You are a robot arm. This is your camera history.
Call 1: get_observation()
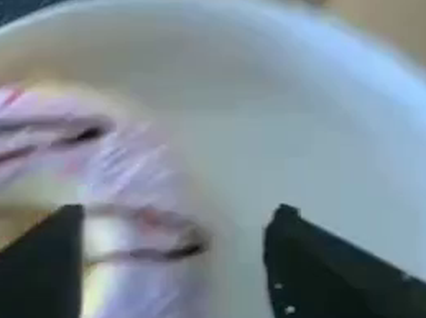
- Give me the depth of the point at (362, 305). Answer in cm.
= 7.2
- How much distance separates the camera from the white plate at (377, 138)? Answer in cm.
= 16.0
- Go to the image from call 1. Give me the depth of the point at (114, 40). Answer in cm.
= 14.5
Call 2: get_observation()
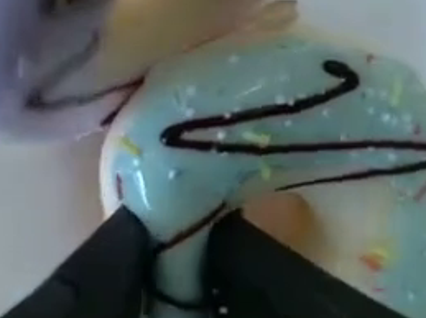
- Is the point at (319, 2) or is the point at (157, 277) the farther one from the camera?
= point at (319, 2)
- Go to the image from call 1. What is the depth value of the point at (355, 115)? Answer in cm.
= 15.9
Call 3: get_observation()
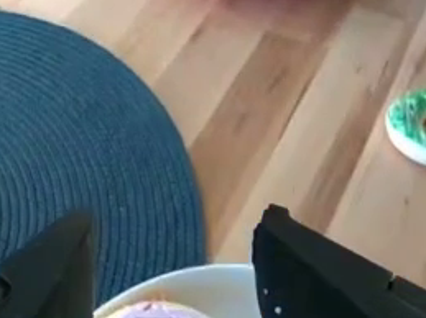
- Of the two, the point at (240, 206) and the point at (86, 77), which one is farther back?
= point at (86, 77)
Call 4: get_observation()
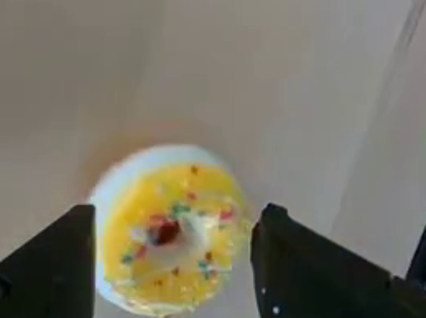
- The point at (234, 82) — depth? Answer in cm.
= 16.4
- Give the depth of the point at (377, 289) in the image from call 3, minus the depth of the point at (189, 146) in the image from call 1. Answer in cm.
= -8.1
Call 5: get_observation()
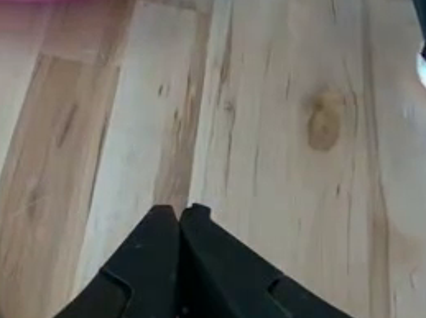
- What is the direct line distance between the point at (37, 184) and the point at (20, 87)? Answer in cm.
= 5.8
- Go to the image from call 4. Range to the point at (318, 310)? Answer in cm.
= 8.0
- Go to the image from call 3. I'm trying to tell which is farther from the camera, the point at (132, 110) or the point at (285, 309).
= point at (132, 110)
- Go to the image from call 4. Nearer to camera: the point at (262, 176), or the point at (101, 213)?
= point at (101, 213)
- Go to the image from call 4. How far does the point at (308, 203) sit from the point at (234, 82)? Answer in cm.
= 5.9
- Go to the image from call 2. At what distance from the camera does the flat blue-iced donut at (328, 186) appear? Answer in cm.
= 10.4
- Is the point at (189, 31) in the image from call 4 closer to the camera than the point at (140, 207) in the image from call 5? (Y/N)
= Y.
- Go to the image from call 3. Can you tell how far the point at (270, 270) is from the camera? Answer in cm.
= 9.6
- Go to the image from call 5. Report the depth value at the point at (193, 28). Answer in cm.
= 31.8
